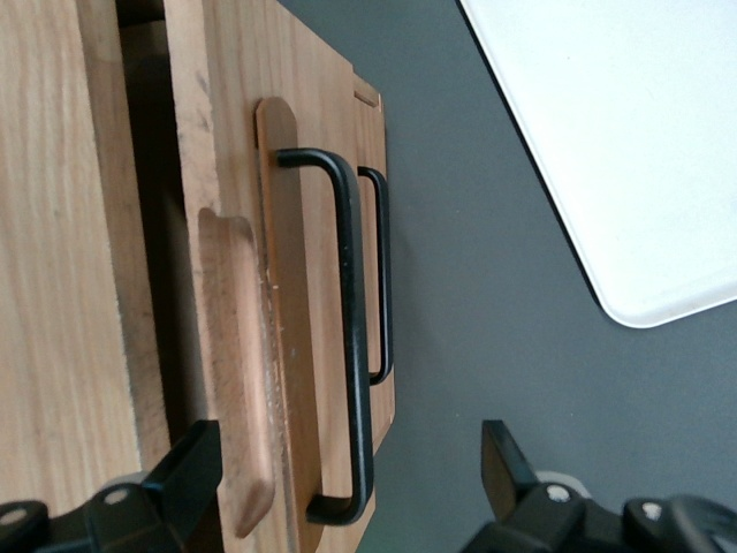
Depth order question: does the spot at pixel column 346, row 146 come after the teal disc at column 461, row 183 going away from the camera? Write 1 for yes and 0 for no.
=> I'd need a view that shows the teal disc, and this one doesn't.
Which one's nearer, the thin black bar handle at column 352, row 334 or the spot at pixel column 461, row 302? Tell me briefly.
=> That would be the thin black bar handle at column 352, row 334.
